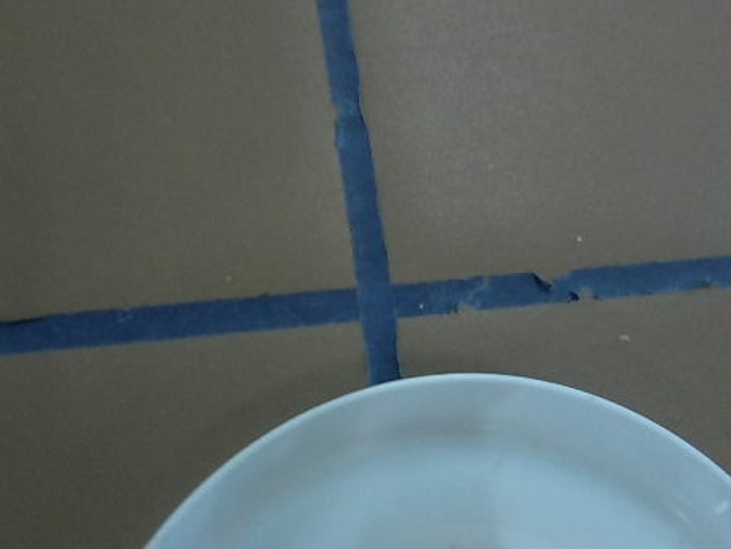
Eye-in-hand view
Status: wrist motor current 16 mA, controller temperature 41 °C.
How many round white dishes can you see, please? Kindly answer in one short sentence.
There is one round white dish, partly in view.

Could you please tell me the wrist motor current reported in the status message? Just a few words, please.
16 mA

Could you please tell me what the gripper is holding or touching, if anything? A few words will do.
Nothing visible; no gripper in view.

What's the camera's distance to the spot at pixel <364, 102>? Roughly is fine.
Around 22 cm.

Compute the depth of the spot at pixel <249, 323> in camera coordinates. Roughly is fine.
It's about 20 cm away.

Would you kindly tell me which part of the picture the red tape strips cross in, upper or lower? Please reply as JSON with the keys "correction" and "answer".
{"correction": "The tape strips are blue, not red.", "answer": "lower"}

